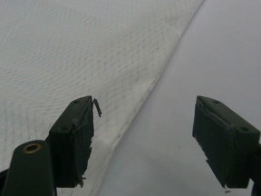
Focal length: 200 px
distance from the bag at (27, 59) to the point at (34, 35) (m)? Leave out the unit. 0.040
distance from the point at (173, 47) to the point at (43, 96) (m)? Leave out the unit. 0.138
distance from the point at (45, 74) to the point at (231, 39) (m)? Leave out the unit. 0.200
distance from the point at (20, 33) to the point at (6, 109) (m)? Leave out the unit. 0.108
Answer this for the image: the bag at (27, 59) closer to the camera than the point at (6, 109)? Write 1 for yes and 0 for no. 0
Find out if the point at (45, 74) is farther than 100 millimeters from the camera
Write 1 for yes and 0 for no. 1
